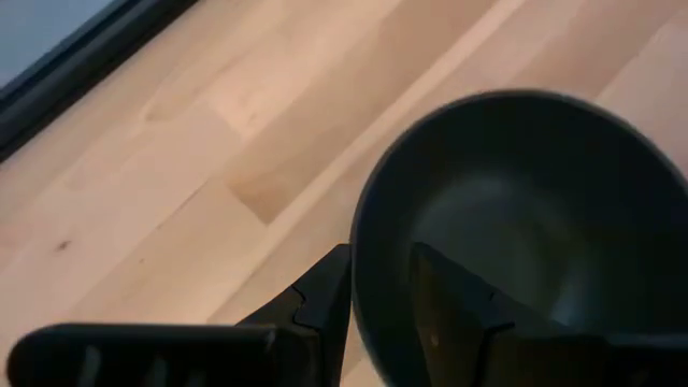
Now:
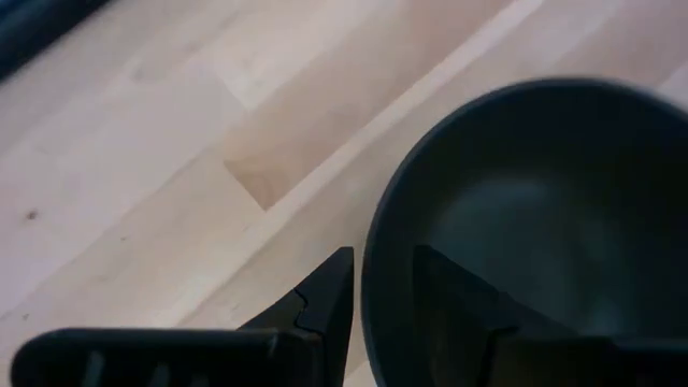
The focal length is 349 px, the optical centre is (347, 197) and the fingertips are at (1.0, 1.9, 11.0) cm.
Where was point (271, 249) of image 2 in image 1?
[274, 260]
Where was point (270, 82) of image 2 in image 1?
[264, 115]
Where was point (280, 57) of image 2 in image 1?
[271, 93]
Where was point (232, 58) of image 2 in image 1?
[231, 98]
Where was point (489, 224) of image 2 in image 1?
[463, 219]
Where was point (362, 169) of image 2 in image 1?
[351, 182]
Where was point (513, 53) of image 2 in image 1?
[475, 70]
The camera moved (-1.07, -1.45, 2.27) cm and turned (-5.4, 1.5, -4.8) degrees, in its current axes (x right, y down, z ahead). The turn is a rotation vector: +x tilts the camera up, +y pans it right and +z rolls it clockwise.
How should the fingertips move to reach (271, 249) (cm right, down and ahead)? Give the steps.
Same point in image 1: (274, 260)
Lens distortion: small
Without the rotation = (274, 260) rotated by (5.4, -1.5, 4.8) degrees = (262, 220)
Shift in y = 220 - 249 = -29 px
Pixels from centre = 220 - 197 = 23 px
Depth = (focal length · move down - pixels from centre · move ahead) / shift = (349 · (-1.45) - 23 · 2.27) / (-29) = (-506.05 - 52.21) / (-29) = -558.26 / (-29) = 19.3 cm
Right of the camera = (x - centre x) · depth / focal length = (271 - 347) · 19.3 / 349 = -4.2 cm
Down from the camera = (y - centre y) · depth / focal length = (249 - 197) · 19.3 / 349 = 2.9 cm
Offset = (right, down, depth) - fingertips = (-4.2, 2.9, 19.3) - (1.0, 1.9, 11.0) = (-5.2, 1.0, 8.3) cm
Between the fingers? no
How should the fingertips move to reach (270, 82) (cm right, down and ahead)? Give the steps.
Same point in image 1: (264, 115)
Lens distortion: small, but the point shifts too little to triangulate reliably
Depth ≈ 19.9 cm
Right of the camera = (x - centre x) · depth / focal length = (270 - 347) · 19.9 / 349 = -4.4 cm
Down from the camera = (y - centre y) · depth / focal length = (82 - 197) · 19.9 / 349 = -6.6 cm
Offset = (right, down, depth) - fingertips = (-4.4, -6.6, 19.9) - (1.0, 1.9, 11.0) = (-5.4, -8.5, 8.9) cm
Between the fingers? no
